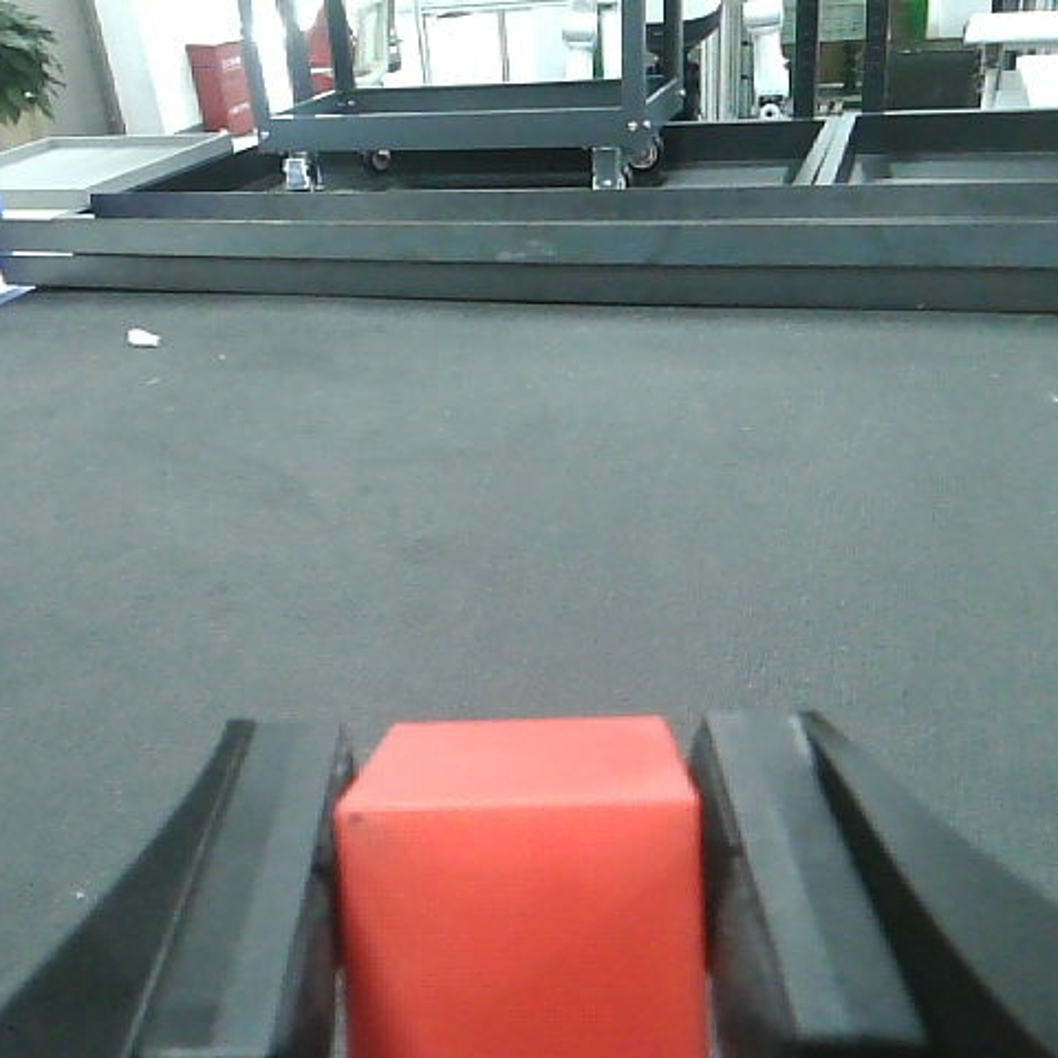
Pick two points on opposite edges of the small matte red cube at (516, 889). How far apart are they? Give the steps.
Real size ≈ 3.2 cm
Edges: (339, 894), (703, 885)
Size in the image = √((703 − 339)² + (894 − 885)²) = 364 px
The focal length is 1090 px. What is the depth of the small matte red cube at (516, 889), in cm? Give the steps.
Distance = focal length × real size ÷ size in the image = 1090 × 3.2 ÷ 364 = 9.6 cm
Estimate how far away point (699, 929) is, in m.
0.098
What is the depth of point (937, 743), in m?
0.482
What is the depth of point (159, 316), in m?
1.116
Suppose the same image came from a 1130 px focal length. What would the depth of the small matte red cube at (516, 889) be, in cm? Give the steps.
Distance = focal length × real size ÷ size in the image = 1130 × 3.2 ÷ 364 = 9.9 cm
